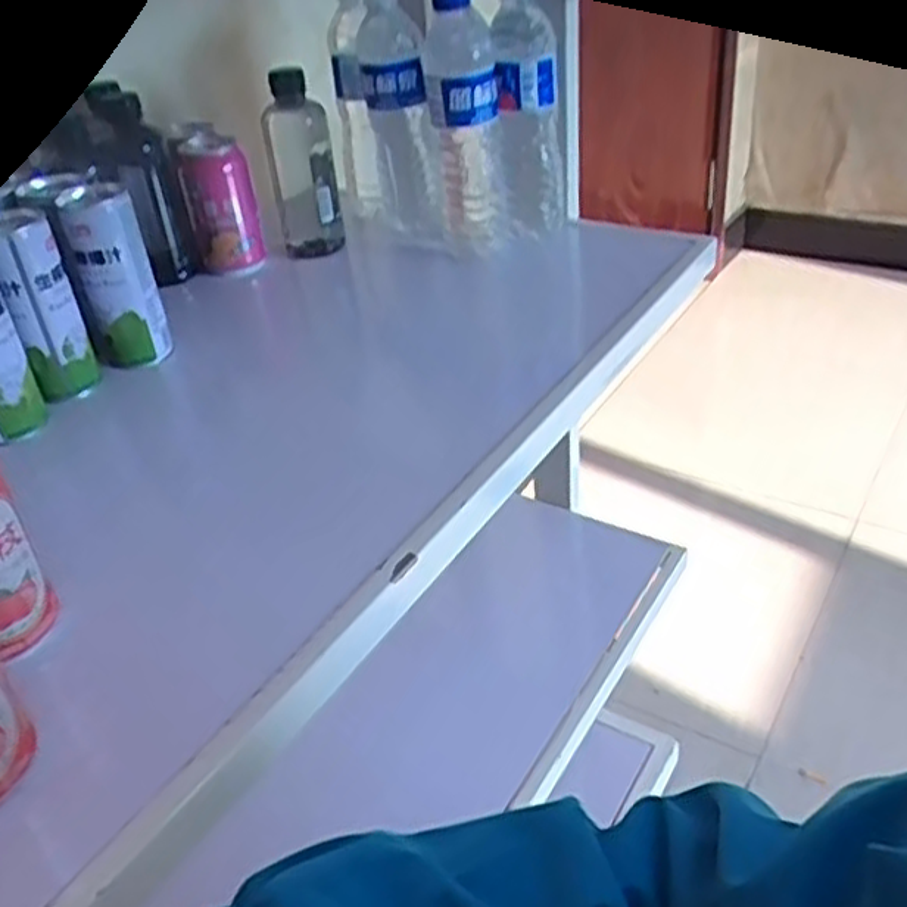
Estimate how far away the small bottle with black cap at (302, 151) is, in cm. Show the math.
Edge pixels: (283, 66), (318, 256)
Physical size: about 18.0 cm
Size in the image = sqrt((318 - 283)^2 + (256 - 66)^2) = 193 px
Focal length: about 920 px
Depth = focal length * physical size / size in the image = 920 * 18.0 / 193 = 85.8 cm
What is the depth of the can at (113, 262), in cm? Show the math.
Edge pixels: (84, 182), (141, 366)
Physical size: about 14.9 cm
Size in the image = sqrt((141 - 84)^2 + (366 - 182)^2) = 193 px
Depth = focal length * physical size / size in the image = 920 * 14.9 / 193 = 71.0 cm
